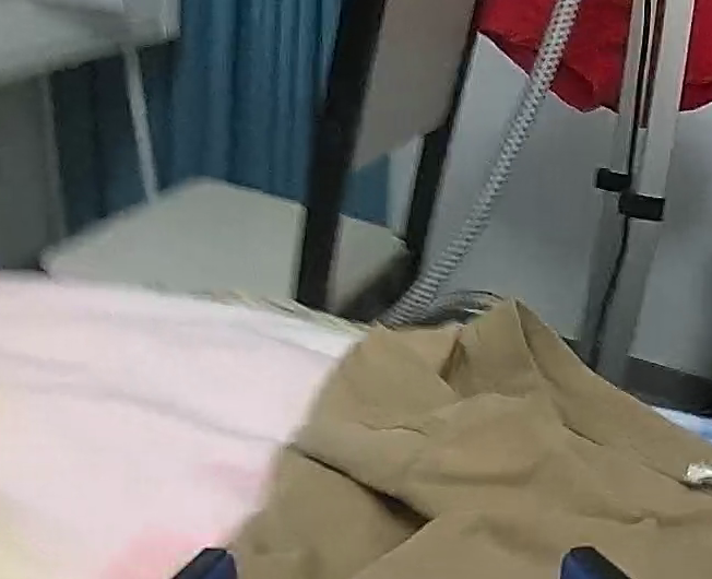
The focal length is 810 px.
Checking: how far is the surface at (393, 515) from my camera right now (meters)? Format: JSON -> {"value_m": 0.256}
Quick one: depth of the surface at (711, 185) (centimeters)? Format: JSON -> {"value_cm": 136.5}
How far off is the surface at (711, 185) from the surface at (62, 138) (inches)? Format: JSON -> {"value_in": 60.5}
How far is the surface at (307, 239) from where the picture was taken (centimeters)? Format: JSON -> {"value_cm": 88.7}
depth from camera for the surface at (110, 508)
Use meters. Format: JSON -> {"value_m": 0.285}
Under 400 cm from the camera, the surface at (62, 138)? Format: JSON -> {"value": true}
